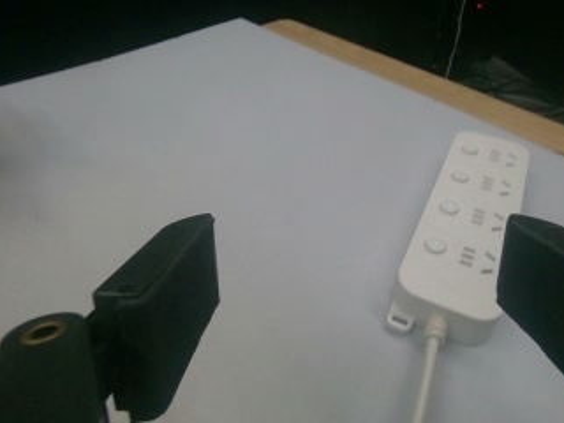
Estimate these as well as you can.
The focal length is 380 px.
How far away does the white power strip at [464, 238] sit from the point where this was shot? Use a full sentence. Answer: From the viewpoint of this photo, the white power strip at [464, 238] is 25.7 cm away.
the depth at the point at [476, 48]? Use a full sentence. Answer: The point at [476, 48] sits 174.0 cm from the camera.
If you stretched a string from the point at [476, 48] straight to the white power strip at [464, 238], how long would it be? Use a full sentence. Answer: Measured point to point, the point at [476, 48] and the white power strip at [464, 238] are 186.4 cm apart.
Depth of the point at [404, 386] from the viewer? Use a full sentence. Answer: The point at [404, 386] sits 22.1 cm from the camera.
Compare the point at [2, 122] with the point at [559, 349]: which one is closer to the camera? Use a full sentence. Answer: Measured from the camera, the closer of the point at [2, 122] and the point at [559, 349] is the point at [559, 349].
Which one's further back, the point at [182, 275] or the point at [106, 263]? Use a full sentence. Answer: When the point at [182, 275] and the point at [106, 263] are compared by camera distance, the farther is the point at [106, 263].
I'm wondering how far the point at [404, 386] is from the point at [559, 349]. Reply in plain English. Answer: Straight-line distance, the point at [559, 349] to the point at [404, 386]: 16.8 cm.
